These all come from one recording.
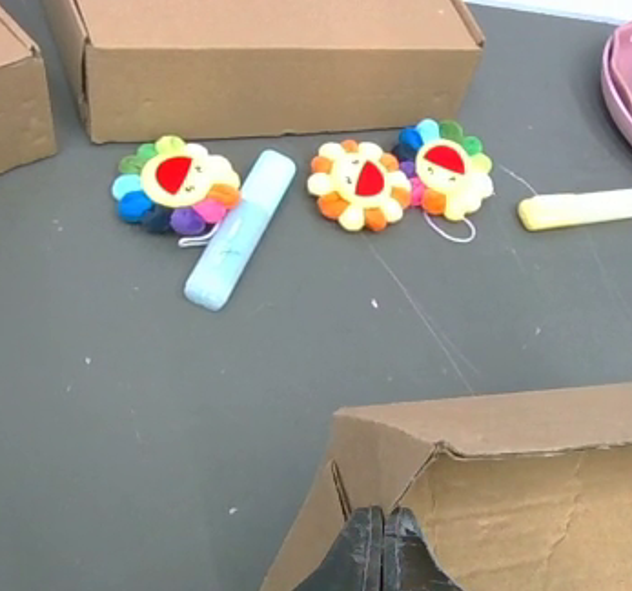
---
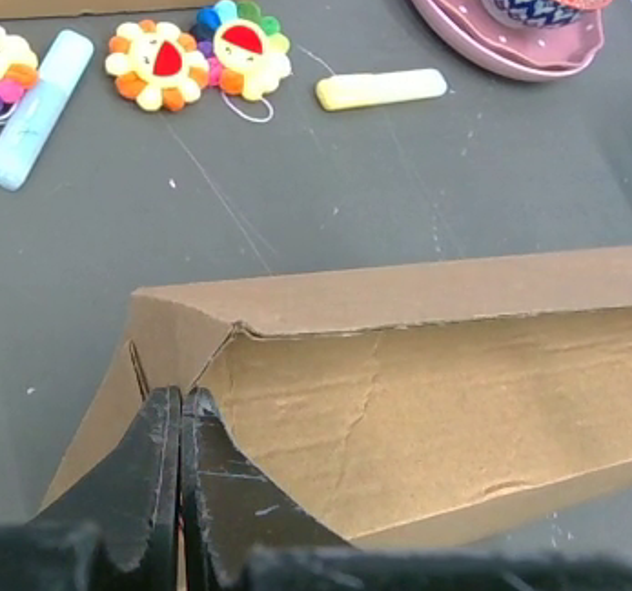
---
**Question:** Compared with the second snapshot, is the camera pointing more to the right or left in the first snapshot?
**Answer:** left

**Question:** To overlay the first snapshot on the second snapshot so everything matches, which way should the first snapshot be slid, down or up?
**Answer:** up

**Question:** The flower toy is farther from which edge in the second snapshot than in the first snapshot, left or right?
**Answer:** right

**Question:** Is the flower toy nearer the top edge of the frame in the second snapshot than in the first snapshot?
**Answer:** yes

